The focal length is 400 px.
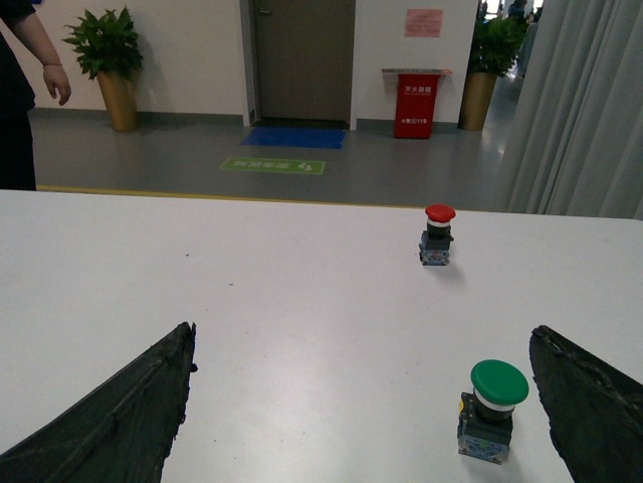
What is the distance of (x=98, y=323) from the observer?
0.43 meters

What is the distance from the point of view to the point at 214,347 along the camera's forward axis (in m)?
0.40

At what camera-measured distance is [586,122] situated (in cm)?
119.5

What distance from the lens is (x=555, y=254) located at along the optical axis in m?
0.55

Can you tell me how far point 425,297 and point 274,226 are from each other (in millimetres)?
258

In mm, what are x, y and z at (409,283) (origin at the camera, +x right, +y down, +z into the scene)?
(106, 45, 491)

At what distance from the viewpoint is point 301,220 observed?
0.63 metres

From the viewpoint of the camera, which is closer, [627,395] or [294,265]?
[627,395]

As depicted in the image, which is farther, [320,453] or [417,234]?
[417,234]

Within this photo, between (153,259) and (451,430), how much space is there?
1.367 feet

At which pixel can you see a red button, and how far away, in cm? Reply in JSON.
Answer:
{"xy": [439, 233], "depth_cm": 50.1}

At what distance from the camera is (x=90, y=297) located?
1.527ft

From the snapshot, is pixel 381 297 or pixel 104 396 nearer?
pixel 104 396

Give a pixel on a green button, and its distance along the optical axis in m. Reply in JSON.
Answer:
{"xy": [495, 409], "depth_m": 0.247}

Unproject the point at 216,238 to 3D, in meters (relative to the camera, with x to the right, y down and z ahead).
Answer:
(-0.154, -0.011, 0.583)

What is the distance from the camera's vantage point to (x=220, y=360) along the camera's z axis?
382 millimetres

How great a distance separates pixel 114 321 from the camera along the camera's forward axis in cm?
43.0

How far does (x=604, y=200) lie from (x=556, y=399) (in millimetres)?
1309

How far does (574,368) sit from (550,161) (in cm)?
159.1
